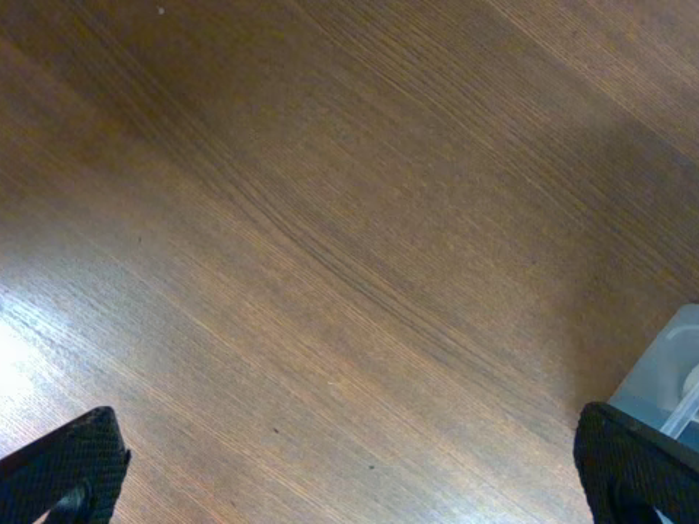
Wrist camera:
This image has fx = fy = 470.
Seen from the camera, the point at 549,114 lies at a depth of 407 mm.
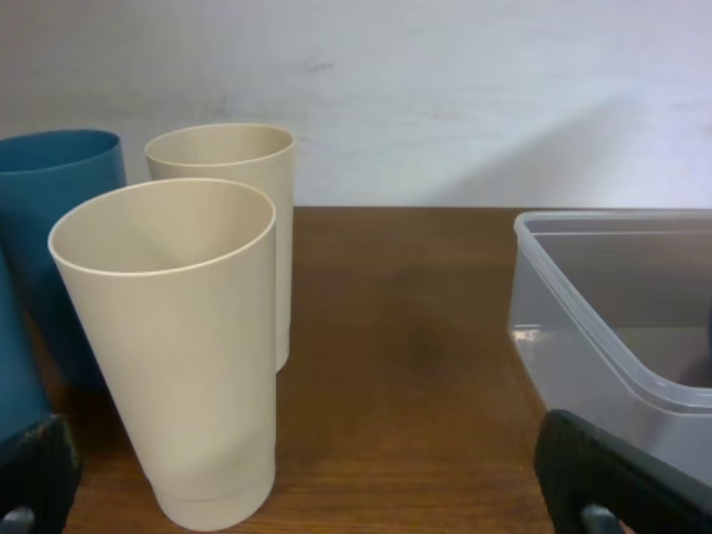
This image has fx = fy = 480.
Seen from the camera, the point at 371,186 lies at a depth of 628 mm.
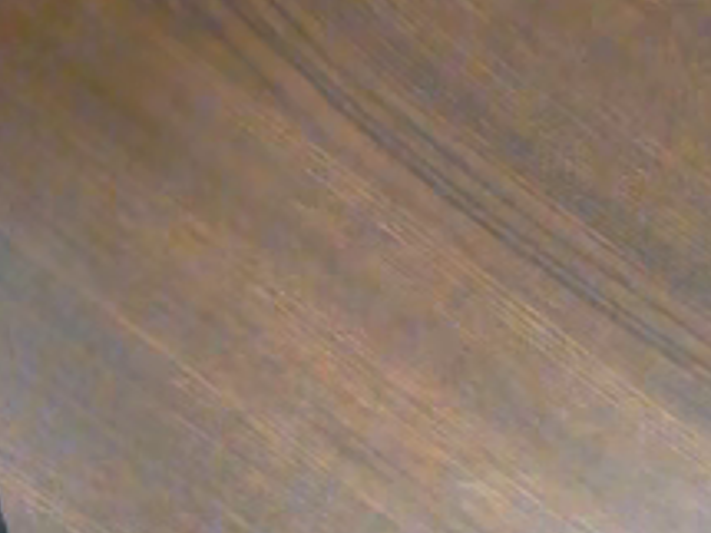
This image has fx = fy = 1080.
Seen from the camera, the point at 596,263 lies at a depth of 369 mm.
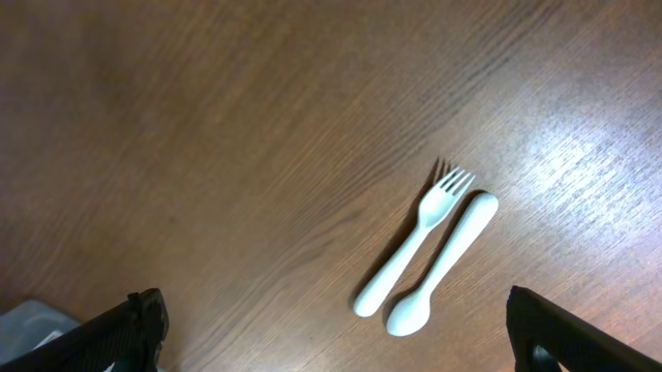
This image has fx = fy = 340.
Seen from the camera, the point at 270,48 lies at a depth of 240 mm.
